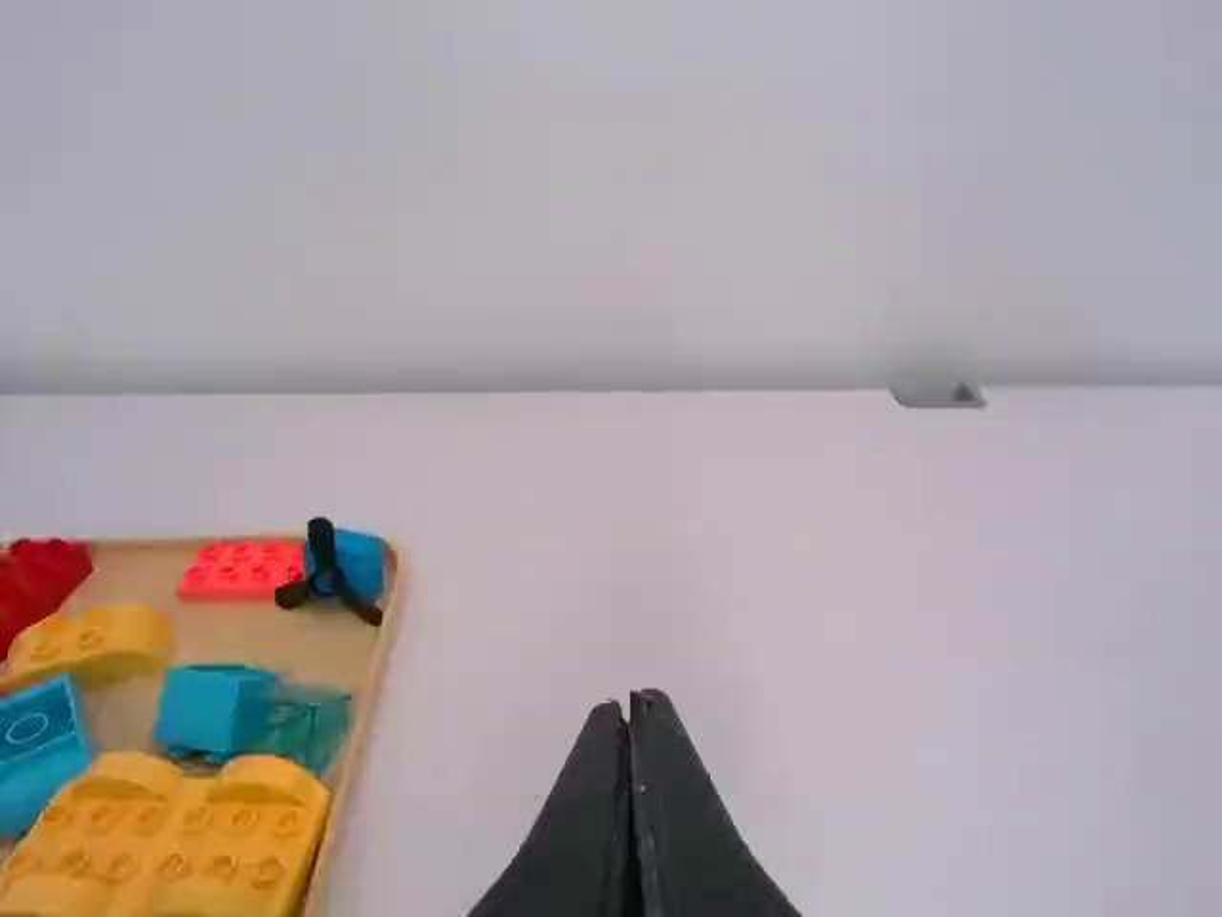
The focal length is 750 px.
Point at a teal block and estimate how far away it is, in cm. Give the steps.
Pixel: (210, 707)
Endpoints: (159, 708), (347, 727)
Size in the image = sqrt((347 - 159)^2 + (727 - 708)^2) = 189 px
Real size ≈ 7.2 cm
Depth = focal length * real size / size in the image = 750 * 7.2 / 189 = 28.6 cm
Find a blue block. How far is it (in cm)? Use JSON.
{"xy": [358, 558], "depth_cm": 35.8}
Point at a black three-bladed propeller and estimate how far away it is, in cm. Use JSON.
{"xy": [325, 577], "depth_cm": 35.4}
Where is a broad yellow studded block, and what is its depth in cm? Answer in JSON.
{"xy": [163, 841], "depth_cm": 24.4}
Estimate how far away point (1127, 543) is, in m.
0.420
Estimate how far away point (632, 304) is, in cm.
56.2
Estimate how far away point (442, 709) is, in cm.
32.2
